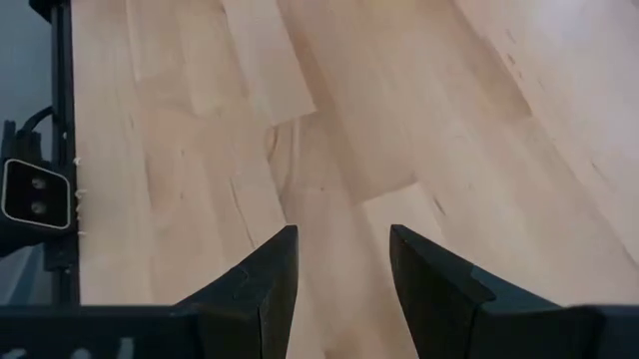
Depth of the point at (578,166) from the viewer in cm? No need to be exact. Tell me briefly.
20 cm, roughly.

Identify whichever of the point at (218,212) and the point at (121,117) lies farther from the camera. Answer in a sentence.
It's the point at (121,117).

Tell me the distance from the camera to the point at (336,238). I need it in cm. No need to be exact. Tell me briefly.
Around 21 cm.

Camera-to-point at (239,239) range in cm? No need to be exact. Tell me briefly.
Depth: 22 cm.

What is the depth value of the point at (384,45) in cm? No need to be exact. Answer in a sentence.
Its depth is about 26 cm.

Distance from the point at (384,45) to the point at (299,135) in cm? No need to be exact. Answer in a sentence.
I'd say 10 cm.

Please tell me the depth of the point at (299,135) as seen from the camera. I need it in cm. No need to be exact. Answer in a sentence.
The point at (299,135) sits about 24 cm away.

